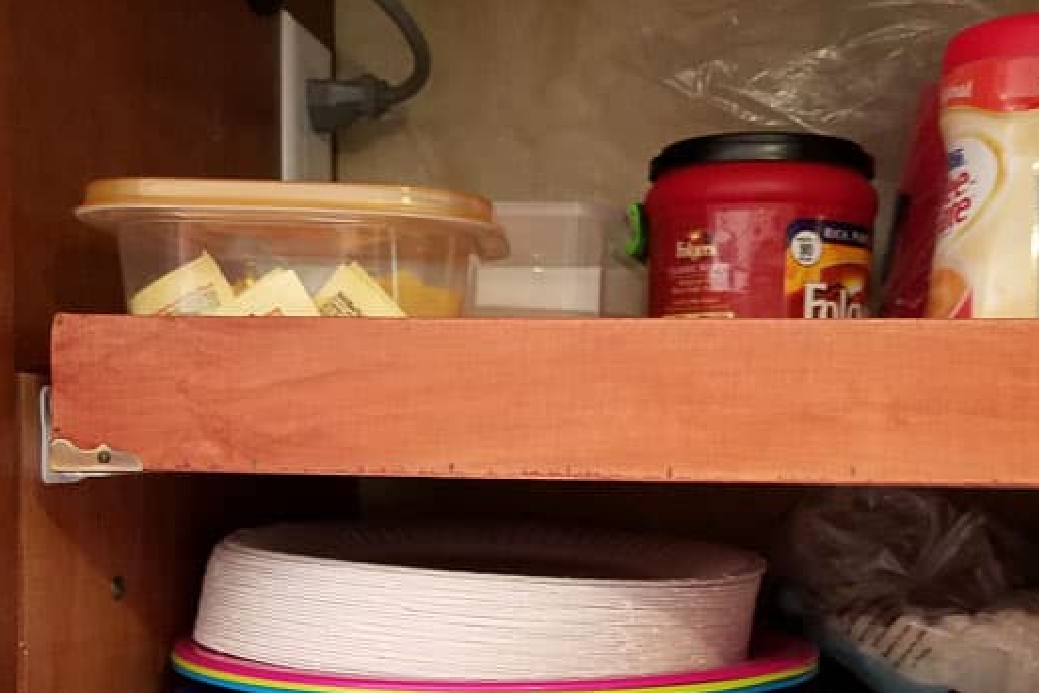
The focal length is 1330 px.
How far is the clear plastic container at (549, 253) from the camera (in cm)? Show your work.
Edge pixels: (475, 270), (644, 270)
Physical span ~ 10.9 cm
Span in pixels = 644 - 475 = 169 px
Distance from the camera = focal length * physical span / span in pixels = 1330 * 10.9 / 169 = 85.8 cm
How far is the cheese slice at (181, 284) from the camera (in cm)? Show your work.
Edge pixels: (127, 299), (235, 298)
Physical span ~ 5.0 cm
Span in pixels = sqrt((235 - 127)**2 + (299 - 298)**2) = 108 px
Distance from the camera = focal length * physical span / span in pixels = 1330 * 5.0 / 108 = 61.6 cm
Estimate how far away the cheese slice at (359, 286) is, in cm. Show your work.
Edge pixels: (317, 311), (404, 312)
Physical span ~ 4.0 cm
Span in pixels = sqrt((404 - 317)**2 + (312 - 311)**2) = 87 px
Distance from the camera = focal length * physical span / span in pixels = 1330 * 4.0 / 87 = 61.1 cm
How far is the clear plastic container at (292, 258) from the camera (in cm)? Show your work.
Edge pixels: (81, 220), (504, 231)
Physical span ~ 20.1 cm
Span in pixels = sqrt((504 - 81)**2 + (231 - 220)**2) = 423 px
Distance from the camera = focal length * physical span / span in pixels = 1330 * 20.1 / 423 = 63.2 cm
